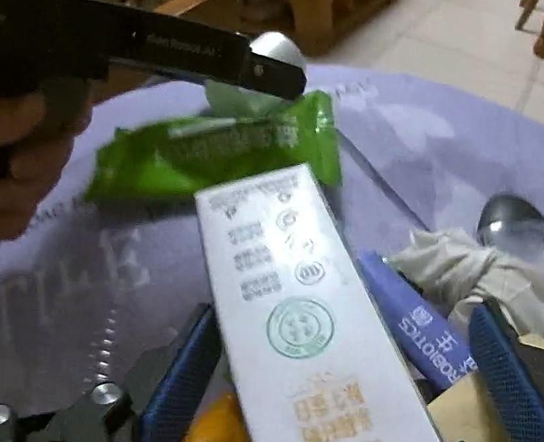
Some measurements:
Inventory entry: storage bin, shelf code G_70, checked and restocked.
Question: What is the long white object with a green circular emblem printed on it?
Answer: A white box

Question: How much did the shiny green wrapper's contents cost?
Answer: Can't tell from the photo

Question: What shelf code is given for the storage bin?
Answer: The storage bin's shelf code is G_70.

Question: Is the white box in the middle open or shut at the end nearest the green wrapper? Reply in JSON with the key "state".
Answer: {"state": "shut"}

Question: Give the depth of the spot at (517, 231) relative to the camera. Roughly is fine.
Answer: 18 centimeters.

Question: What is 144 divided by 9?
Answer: 144 divided by 9 is 16.

